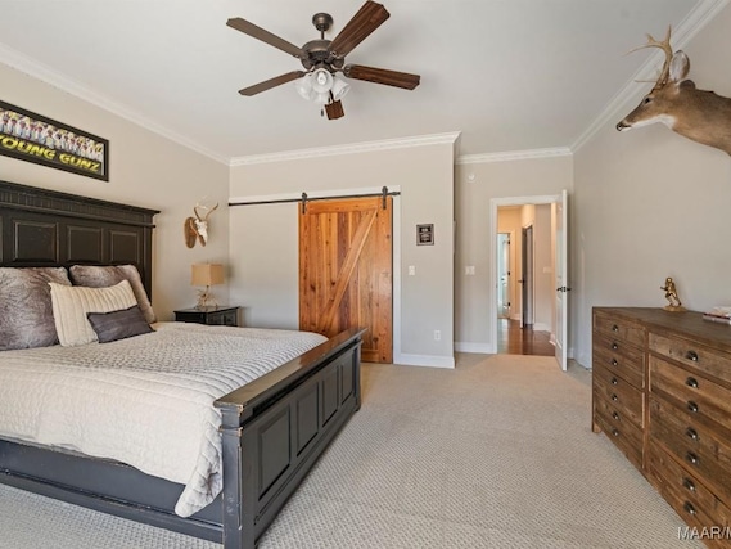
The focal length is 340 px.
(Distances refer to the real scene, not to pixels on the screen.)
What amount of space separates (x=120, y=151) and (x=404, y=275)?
10.6ft

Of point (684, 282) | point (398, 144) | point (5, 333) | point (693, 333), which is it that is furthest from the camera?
point (398, 144)

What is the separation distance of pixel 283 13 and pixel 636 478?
3367mm

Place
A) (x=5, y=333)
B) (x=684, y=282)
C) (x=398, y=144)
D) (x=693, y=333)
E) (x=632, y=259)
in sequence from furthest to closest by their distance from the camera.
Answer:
(x=398, y=144) > (x=632, y=259) > (x=684, y=282) > (x=5, y=333) > (x=693, y=333)

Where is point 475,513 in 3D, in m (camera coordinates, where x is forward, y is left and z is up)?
(1.65, -0.52, -1.15)

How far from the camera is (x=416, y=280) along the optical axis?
4.12 meters

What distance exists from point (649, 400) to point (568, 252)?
2856mm

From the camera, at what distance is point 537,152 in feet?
14.9

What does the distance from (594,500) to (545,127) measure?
11.5 ft

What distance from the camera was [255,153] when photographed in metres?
4.45

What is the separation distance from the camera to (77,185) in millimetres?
2721

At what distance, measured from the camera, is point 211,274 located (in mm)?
3671

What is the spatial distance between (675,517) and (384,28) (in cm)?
305

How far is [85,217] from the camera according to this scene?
2652 mm

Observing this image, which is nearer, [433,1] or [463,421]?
[433,1]

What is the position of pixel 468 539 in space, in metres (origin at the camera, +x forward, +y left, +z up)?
(1.49, -0.44, -1.15)

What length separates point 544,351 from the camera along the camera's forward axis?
16.0ft

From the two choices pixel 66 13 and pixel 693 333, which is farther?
pixel 66 13

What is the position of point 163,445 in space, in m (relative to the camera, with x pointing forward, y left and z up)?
(1.25, 0.78, -0.65)

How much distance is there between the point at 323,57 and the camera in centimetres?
198

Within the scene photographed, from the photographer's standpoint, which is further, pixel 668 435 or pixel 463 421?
pixel 463 421

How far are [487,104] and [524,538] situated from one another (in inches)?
128

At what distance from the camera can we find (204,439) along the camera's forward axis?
1223 mm
